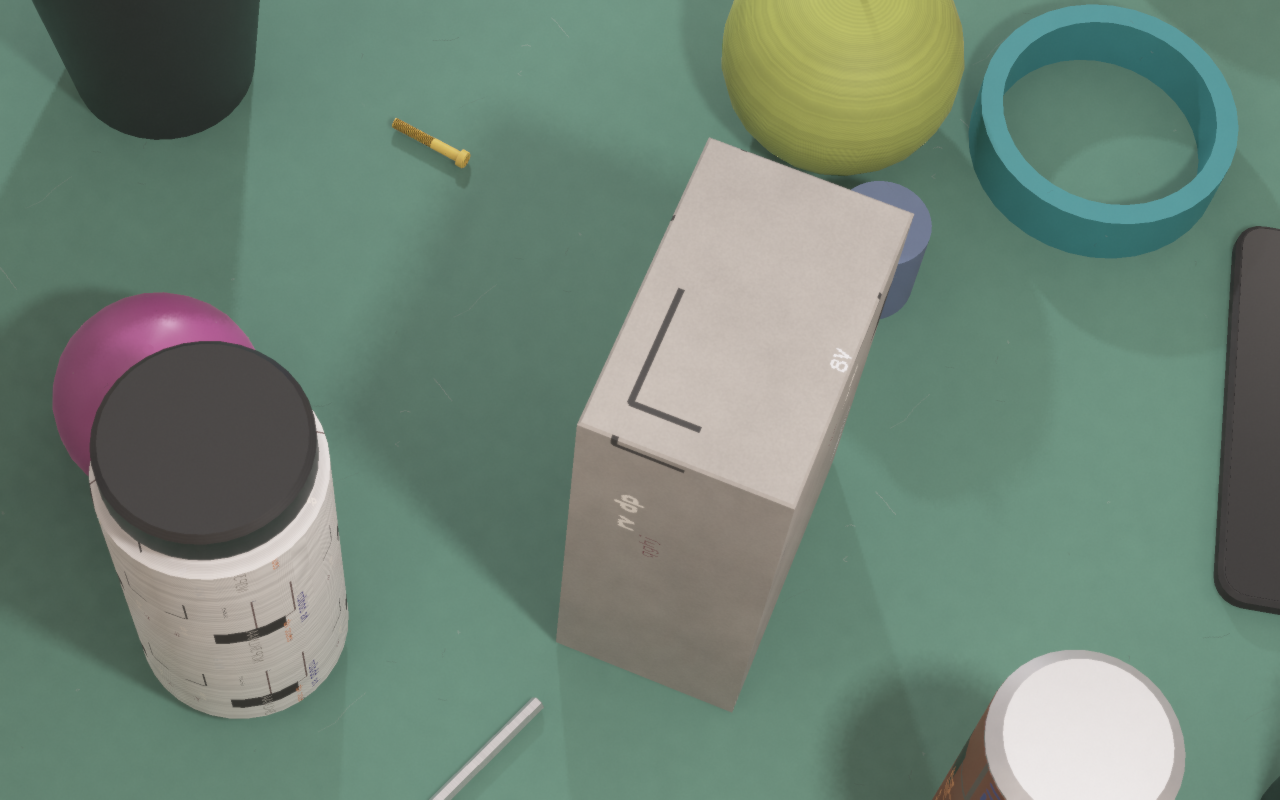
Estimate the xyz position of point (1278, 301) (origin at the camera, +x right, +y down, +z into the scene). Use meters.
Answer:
(0.221, -0.034, 0.834)

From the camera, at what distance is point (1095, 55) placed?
2.889 feet

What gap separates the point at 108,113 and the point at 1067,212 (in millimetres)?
332

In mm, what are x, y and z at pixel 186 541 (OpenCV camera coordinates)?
(-118, 37, 627)

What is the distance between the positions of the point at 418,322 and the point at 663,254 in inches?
7.44

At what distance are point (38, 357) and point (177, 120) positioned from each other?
96 millimetres

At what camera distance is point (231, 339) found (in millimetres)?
749

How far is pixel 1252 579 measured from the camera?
0.787m

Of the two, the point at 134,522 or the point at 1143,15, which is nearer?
the point at 134,522

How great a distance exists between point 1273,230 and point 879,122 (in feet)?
0.505

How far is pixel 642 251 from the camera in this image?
2.742 ft

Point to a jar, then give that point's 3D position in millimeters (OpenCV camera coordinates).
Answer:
(222,526), at (-109, 33, 628)

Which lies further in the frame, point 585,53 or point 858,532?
point 585,53

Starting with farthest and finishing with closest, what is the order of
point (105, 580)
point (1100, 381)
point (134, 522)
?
1. point (1100, 381)
2. point (105, 580)
3. point (134, 522)

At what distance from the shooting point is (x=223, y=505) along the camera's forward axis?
63.1cm

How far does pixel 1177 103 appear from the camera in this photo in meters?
0.877

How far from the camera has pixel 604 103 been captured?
86.2cm

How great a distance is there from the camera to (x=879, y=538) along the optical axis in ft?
2.605
